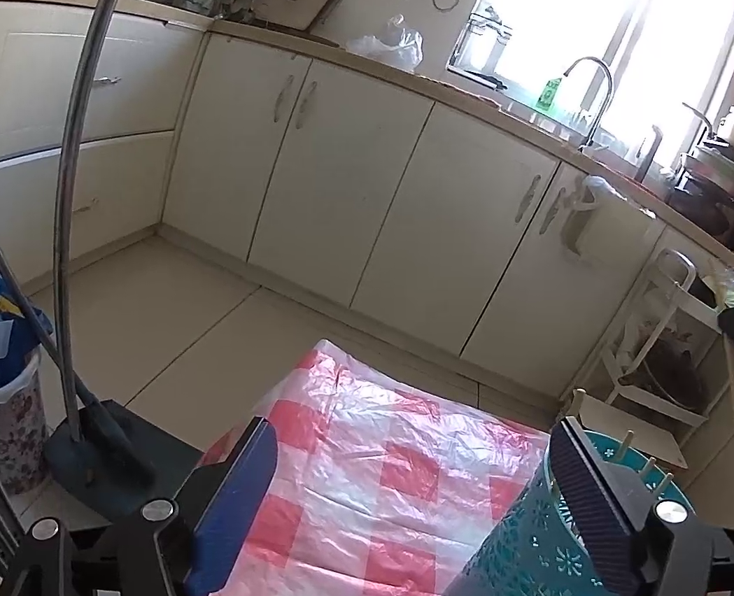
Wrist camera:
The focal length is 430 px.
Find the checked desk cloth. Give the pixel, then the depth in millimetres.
(x=344, y=485), 337 millimetres

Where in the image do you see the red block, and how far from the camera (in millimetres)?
The camera can't see the red block from here.

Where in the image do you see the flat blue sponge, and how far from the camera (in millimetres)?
There isn't a flat blue sponge in this view.

